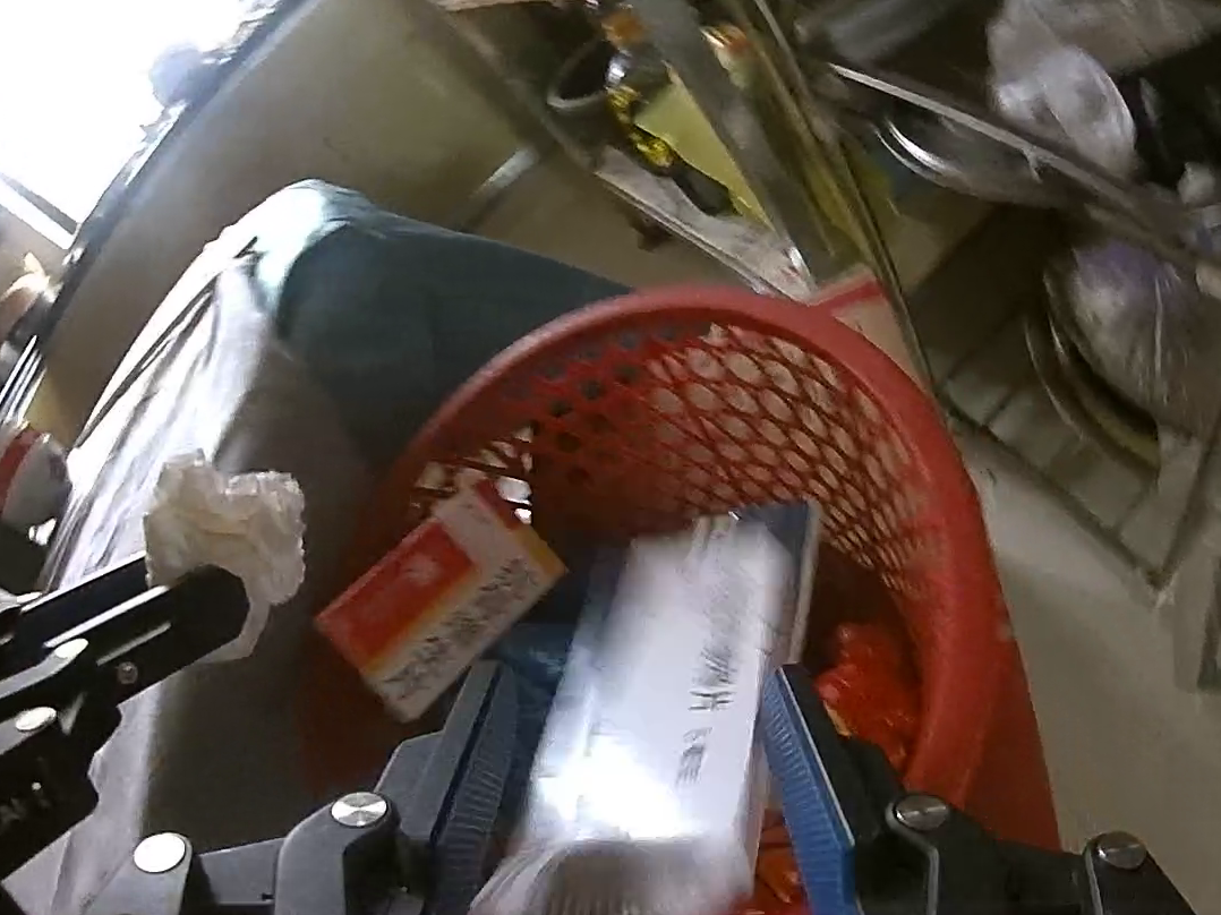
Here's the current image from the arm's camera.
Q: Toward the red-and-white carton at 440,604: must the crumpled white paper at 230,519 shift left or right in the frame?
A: right
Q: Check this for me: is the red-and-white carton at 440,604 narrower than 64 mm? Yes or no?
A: yes
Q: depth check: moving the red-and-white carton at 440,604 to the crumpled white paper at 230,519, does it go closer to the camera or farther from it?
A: closer
